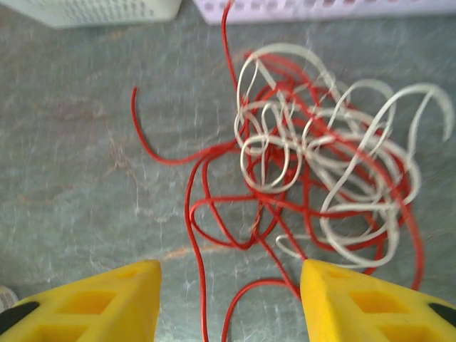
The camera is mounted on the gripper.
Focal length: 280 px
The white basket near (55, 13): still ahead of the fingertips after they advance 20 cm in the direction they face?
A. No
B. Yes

B

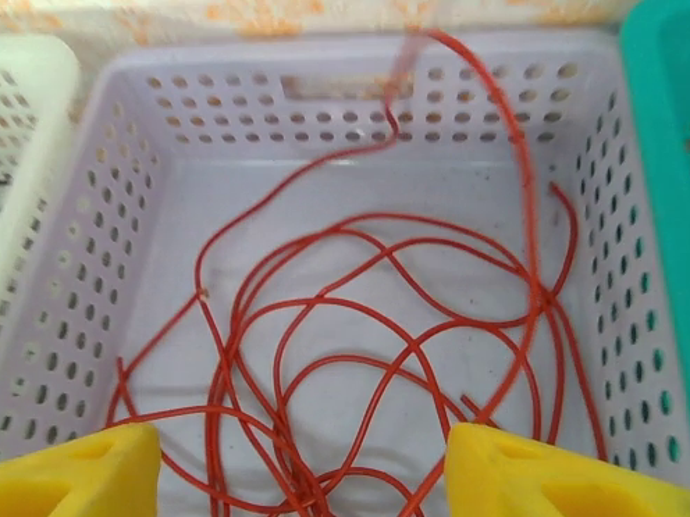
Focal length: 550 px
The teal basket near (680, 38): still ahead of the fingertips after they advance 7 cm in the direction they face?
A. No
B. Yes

B

